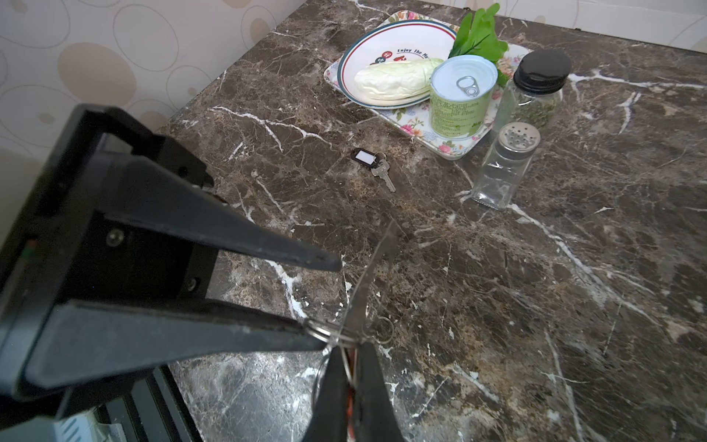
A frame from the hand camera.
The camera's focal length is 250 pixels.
Could you tell me whether the green can would fit into a gap 0.03 m wide? Answer yes or no.
No.
